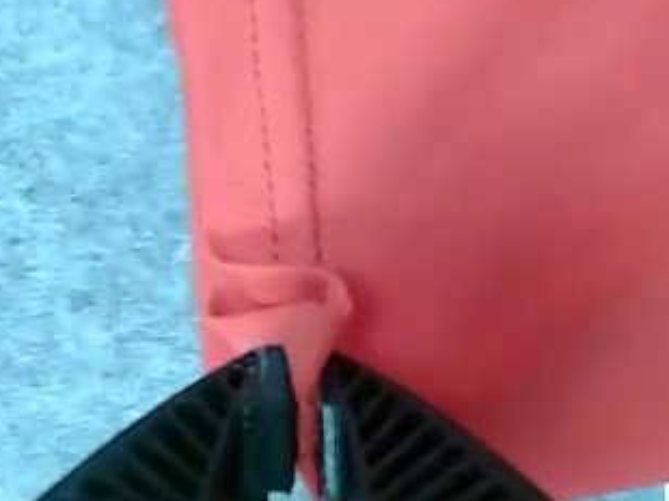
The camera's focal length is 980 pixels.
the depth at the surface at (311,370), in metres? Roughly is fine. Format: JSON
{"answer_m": 0.14}
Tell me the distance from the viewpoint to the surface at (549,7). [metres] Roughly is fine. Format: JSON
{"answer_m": 0.13}
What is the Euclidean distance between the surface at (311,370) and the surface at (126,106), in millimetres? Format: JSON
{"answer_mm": 51}
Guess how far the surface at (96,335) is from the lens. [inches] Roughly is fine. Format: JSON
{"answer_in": 7}
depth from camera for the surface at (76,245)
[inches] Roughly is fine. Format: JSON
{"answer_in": 7}
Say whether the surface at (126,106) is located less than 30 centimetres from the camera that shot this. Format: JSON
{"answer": true}
